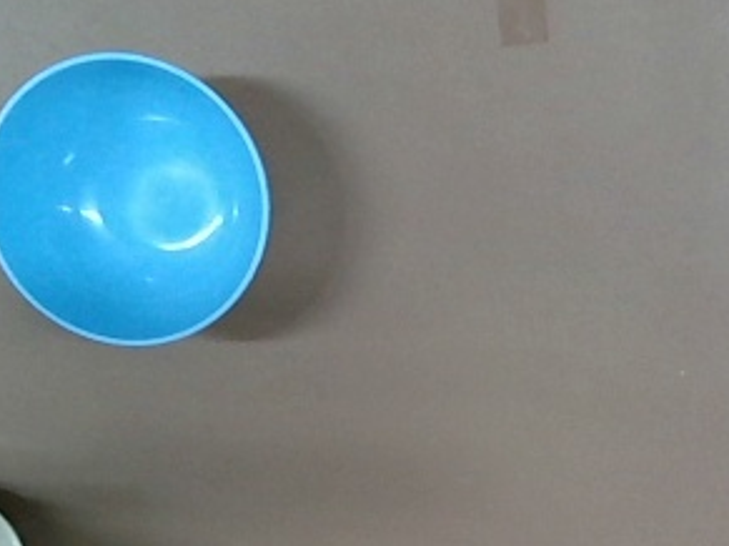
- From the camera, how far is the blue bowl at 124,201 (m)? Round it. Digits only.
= 0.52
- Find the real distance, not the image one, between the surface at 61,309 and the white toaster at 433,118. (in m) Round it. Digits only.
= Not visible.
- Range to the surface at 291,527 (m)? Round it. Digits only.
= 0.54
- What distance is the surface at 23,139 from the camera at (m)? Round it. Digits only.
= 0.49
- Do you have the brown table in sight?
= Yes.
